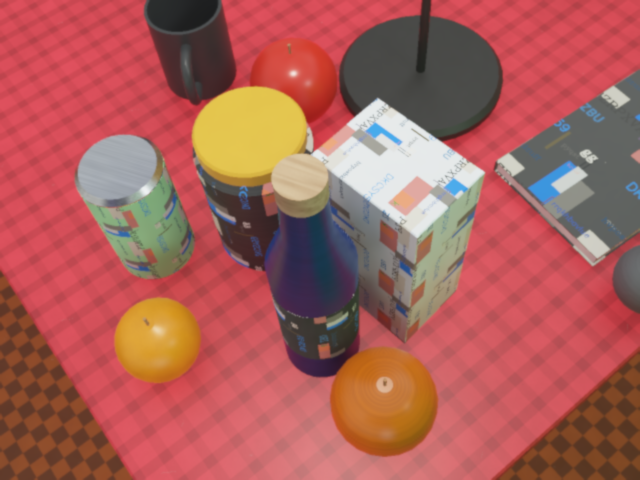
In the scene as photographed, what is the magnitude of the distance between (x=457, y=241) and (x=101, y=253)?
1.036ft

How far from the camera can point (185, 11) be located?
0.71 metres

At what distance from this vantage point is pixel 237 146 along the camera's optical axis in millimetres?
510

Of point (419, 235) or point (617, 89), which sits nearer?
point (419, 235)

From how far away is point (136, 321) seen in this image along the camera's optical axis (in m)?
0.54

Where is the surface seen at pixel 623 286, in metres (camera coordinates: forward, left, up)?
(0.553, -0.231, -0.035)

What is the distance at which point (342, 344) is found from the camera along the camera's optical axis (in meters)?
0.52

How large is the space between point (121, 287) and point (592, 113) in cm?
45.0

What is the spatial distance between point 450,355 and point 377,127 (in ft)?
0.66

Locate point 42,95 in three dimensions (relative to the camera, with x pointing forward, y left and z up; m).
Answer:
(0.733, 0.280, 0.146)

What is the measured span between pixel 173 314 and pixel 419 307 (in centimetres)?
18.4

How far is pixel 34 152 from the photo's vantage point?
27.43 inches

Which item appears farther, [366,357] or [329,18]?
[329,18]

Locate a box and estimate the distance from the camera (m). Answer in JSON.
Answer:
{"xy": [401, 213], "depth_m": 0.440}

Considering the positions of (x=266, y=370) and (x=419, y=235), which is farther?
(x=266, y=370)

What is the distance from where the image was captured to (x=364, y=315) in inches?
23.32

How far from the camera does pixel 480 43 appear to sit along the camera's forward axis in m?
0.71

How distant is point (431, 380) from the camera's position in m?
0.51

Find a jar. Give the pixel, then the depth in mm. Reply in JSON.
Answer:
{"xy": [246, 164], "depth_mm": 501}
